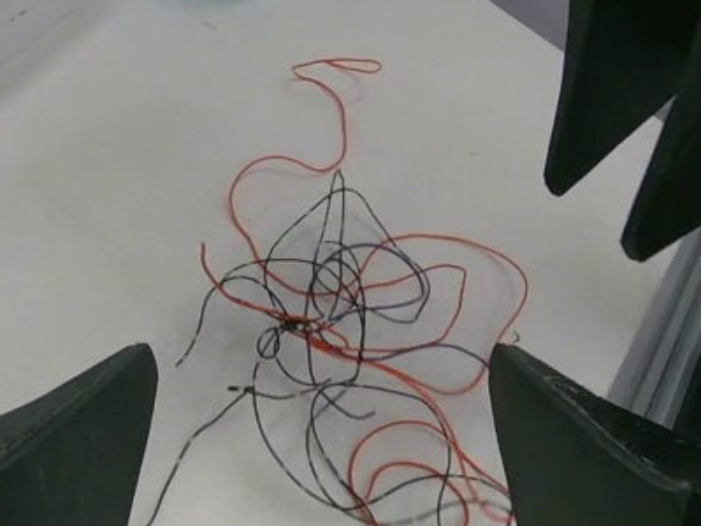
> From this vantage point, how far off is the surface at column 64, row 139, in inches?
17.6 inches
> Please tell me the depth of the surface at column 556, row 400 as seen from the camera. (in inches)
4.4 inches
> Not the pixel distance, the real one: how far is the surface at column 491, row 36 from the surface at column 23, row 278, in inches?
19.7 inches
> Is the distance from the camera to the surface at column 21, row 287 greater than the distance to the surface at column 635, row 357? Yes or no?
no
